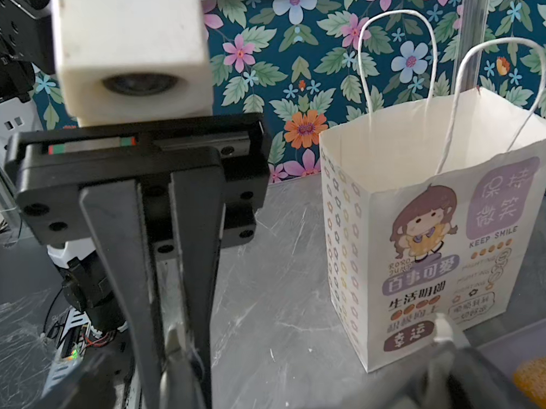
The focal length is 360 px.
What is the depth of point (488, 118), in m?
0.432
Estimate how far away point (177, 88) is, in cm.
9.0
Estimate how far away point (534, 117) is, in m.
0.376
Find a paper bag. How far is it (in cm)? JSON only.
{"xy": [438, 195], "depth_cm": 33.6}
